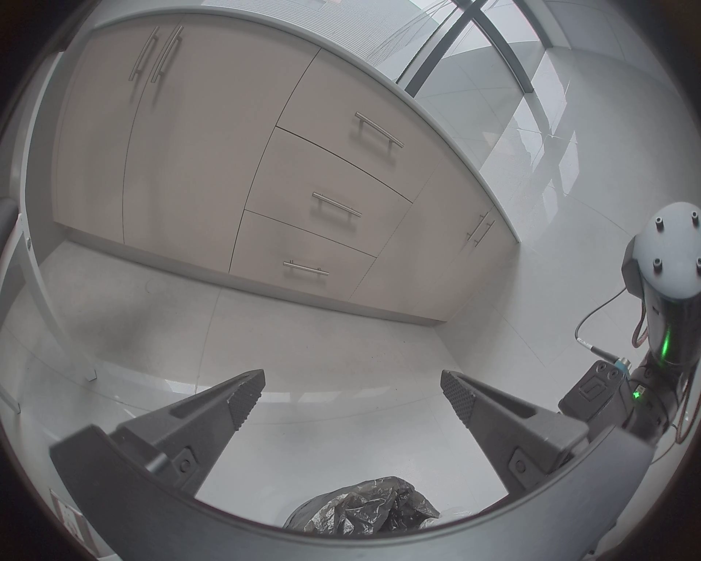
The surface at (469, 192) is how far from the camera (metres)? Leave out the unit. 0.590
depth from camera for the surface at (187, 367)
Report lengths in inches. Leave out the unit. 14.1
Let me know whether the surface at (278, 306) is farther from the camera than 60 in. nope
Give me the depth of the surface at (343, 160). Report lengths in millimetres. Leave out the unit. 434
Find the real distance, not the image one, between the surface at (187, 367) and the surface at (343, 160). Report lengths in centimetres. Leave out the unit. 66.7
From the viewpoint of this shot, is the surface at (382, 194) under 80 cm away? yep
